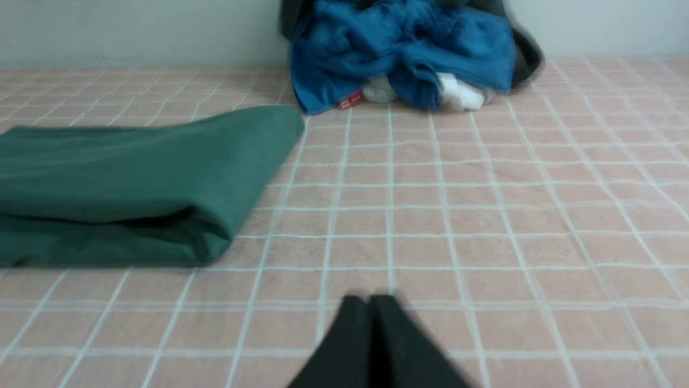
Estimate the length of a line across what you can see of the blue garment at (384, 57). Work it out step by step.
Physical size ≈ 27.2 cm
Endpoints: (292, 57), (514, 57)
Size in the image = 514 − 292 = 222 px
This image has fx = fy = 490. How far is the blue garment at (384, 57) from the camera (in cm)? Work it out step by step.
Distance from the camera = focal length × physical size / size in the image = 490 × 27.2 / 222 = 60.0 cm
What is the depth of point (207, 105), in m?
0.639
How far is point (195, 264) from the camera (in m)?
0.368
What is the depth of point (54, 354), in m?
0.308
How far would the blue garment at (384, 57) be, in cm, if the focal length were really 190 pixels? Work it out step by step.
Distance from the camera = focal length × physical size / size in the image = 190 × 27.2 / 222 = 23.3 cm
